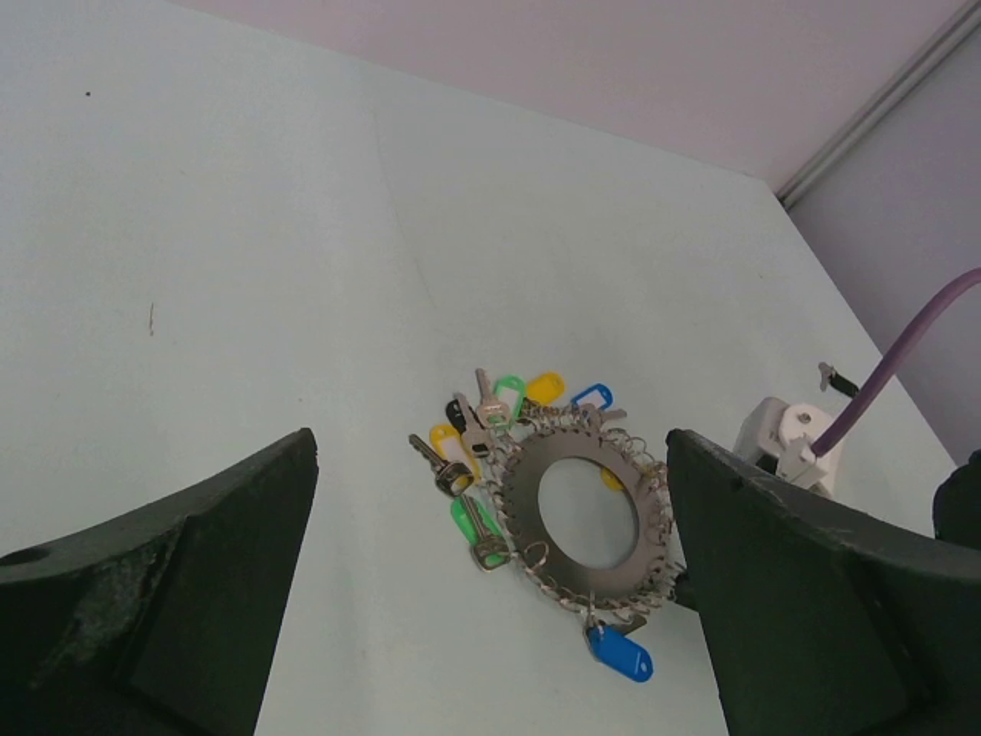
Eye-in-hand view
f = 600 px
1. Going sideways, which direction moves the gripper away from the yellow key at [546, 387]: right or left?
left
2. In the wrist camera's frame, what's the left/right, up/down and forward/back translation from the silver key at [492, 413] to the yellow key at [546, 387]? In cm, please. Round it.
right 4 cm, up 2 cm and forward 4 cm
